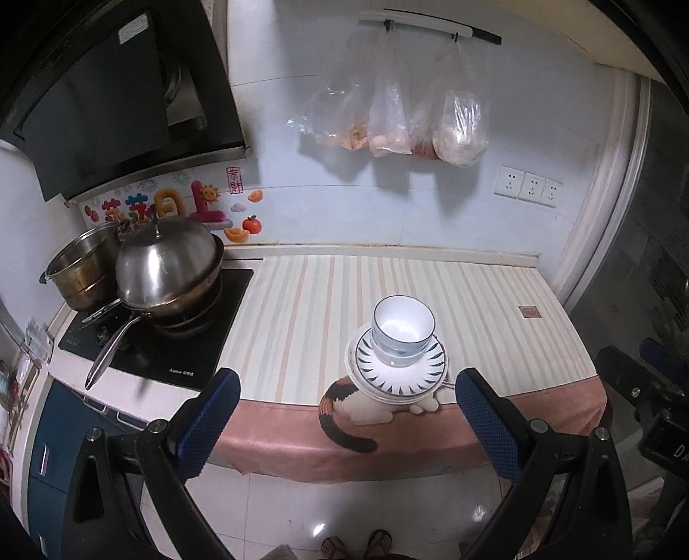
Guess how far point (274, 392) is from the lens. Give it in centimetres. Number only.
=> 48.1
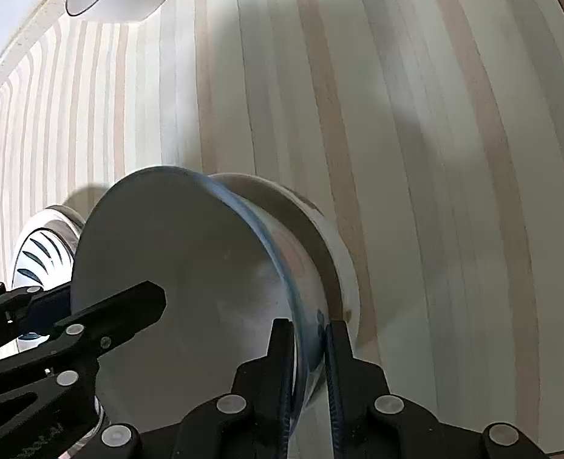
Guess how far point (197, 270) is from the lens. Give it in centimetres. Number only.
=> 16.4
